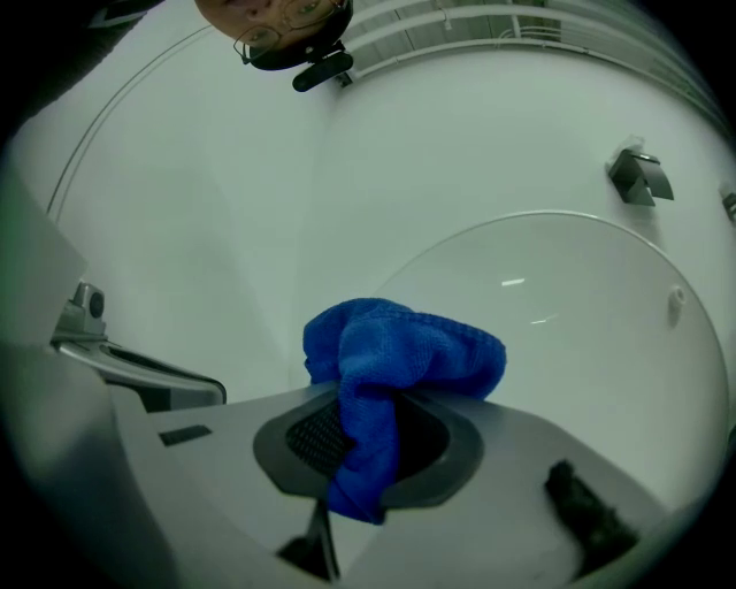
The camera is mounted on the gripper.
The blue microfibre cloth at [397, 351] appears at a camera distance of 78 mm.
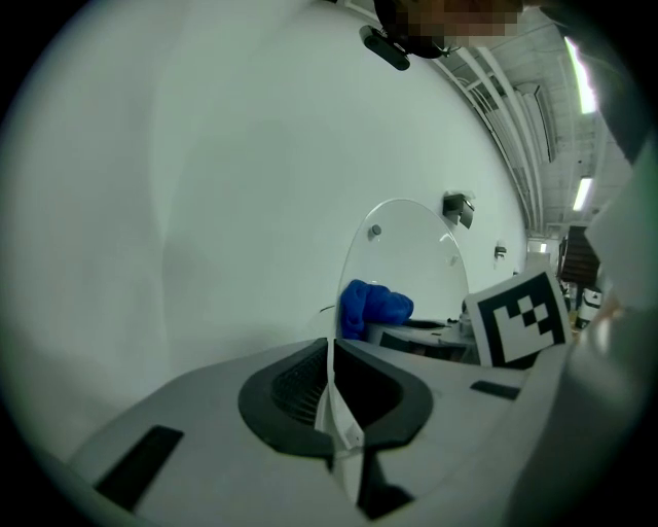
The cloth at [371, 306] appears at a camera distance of 176 mm.
